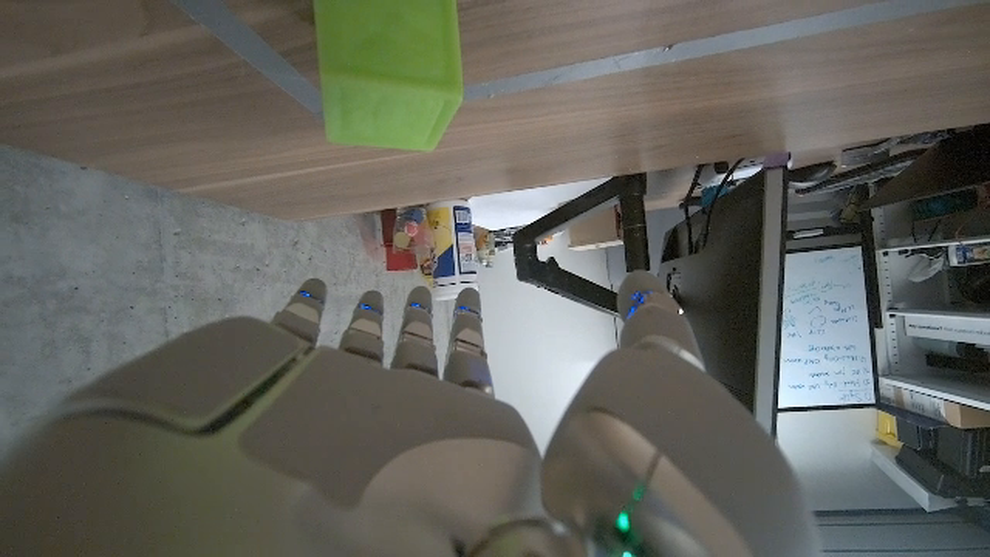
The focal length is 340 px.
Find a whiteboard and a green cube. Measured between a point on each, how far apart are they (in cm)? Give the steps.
Whiteboard: at (826, 342), depth ≈ 172.7 cm
Green cube: at (387, 39), depth ≈ 13.4 cm
Difference in the image plane ≈ 177.8 cm
Depth difference = 172.7 - 13.4 = 159.3 cm
Total distance = √(difference in the image plane² + depth difference²) = √(177.8² + 159.3²) = 238.7 cm
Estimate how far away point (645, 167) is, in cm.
44.5
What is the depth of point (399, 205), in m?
0.492
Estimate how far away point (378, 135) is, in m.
0.170
